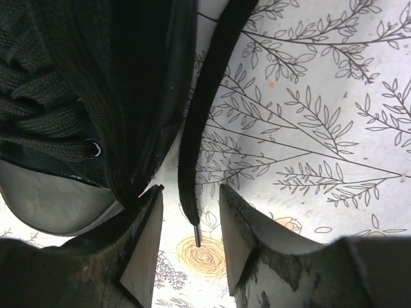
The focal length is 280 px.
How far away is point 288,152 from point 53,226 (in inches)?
4.81

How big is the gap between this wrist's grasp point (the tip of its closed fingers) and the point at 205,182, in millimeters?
10

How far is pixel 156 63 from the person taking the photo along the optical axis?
0.097m

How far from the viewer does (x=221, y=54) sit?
0.118 metres

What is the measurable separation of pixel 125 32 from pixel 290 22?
2.49 inches

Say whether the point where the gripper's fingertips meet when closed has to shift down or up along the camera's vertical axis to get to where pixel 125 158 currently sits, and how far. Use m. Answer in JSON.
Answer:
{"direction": "up", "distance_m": 0.018}

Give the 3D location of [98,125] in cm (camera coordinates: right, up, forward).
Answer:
(-3.5, 0.9, 8.9)

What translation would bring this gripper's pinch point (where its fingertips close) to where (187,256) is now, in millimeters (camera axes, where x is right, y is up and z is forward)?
(-4, -49, 36)

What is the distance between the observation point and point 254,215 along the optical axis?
101mm

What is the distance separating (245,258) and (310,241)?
0.019 metres

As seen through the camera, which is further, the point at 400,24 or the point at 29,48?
the point at 400,24

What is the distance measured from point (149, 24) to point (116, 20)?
1.1 cm

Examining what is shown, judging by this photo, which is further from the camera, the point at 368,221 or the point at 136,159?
the point at 368,221

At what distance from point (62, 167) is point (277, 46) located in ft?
0.327

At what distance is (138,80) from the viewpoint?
0.317ft

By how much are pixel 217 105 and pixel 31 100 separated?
7.6 cm

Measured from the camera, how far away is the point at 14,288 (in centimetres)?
3.2

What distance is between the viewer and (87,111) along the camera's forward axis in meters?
0.093

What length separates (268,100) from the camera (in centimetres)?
12.4

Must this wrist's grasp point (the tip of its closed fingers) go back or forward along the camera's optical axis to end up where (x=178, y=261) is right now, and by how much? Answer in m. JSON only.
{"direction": "forward", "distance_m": 0.040}

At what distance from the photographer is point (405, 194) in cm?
13.2

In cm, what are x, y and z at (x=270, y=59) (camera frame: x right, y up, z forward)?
(2.6, 3.9, 11.6)

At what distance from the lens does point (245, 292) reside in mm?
82

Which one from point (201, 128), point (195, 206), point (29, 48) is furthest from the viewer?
point (195, 206)

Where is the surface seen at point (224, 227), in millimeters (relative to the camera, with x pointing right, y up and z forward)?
(9, -34, 130)

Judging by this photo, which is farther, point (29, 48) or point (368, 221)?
point (368, 221)

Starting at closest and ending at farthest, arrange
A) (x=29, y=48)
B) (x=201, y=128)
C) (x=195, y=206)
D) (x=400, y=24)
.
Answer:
(x=29, y=48) → (x=400, y=24) → (x=201, y=128) → (x=195, y=206)
